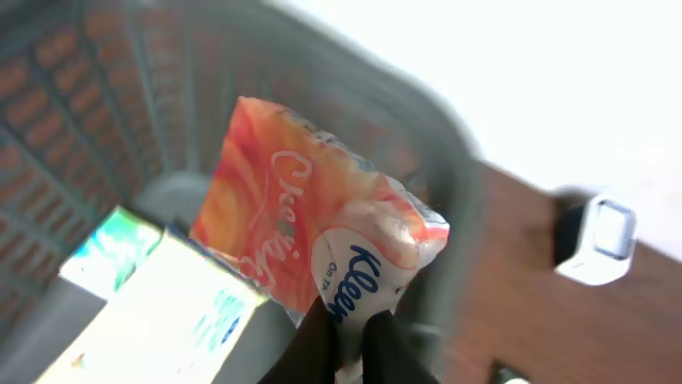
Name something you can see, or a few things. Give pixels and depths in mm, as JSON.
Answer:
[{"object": "grey basket", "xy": [453, 213], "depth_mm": 238}]

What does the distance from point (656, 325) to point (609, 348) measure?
130 millimetres

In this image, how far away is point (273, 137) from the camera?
10.1cm

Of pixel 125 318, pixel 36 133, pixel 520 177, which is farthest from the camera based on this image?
pixel 520 177

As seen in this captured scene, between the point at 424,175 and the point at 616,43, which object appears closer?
the point at 424,175

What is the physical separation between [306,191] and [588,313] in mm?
633

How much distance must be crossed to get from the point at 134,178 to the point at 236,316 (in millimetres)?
177

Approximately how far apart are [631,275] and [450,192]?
23.15 inches

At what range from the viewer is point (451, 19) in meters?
0.464

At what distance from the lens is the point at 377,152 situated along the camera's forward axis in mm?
282

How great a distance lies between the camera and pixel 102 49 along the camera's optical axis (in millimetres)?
247

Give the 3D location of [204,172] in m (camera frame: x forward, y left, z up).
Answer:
(0.413, 0.167, 0.025)

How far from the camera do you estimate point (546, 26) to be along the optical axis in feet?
1.408

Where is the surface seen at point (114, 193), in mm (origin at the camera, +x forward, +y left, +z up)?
(340, 227, -1)

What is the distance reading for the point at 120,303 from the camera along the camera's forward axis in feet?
1.062

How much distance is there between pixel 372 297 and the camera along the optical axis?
79 mm

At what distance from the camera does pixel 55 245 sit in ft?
0.979

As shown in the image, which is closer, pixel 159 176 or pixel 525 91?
pixel 159 176
